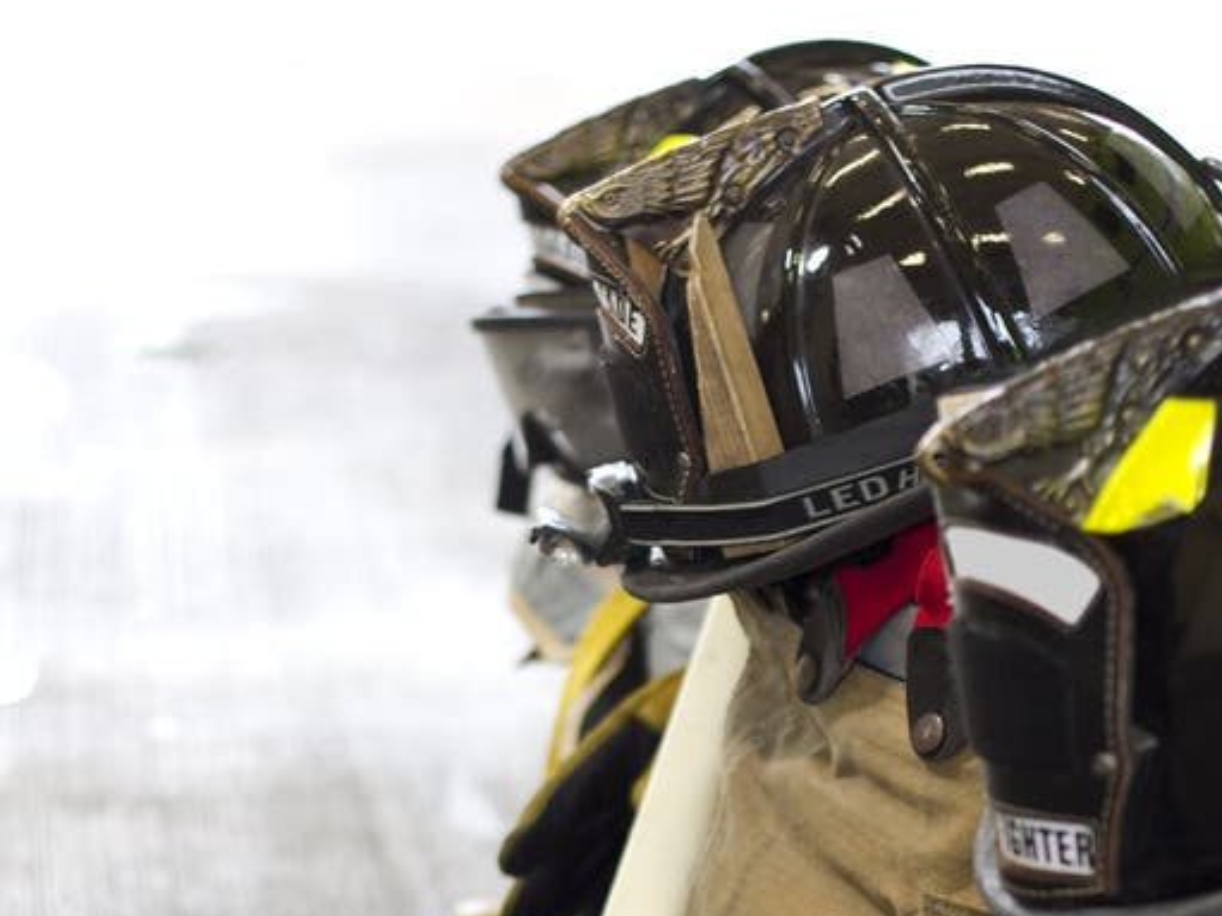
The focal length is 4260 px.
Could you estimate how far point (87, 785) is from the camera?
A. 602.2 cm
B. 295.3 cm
B
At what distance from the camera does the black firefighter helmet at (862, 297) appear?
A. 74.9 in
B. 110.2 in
A
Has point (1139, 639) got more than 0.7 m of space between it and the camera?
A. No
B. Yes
B
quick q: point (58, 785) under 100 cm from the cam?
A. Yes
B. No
B
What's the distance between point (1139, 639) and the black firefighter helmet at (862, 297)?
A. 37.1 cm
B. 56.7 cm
A
